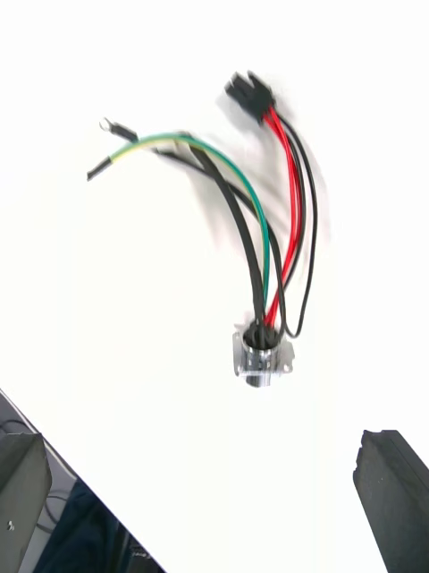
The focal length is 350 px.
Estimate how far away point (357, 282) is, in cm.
19.0
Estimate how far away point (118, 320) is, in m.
0.23
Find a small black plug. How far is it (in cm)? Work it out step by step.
Location: (256, 98)
Endpoints: (241, 106), (262, 82)
Apparent size = √((262 - 241)² + (106 - 82)²) = 32 px
Real size ≈ 1.5 cm
Distance from the camera = focal length · real size / apparent size = 350 · 1.5 / 32 = 16.4 cm
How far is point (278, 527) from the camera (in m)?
0.24
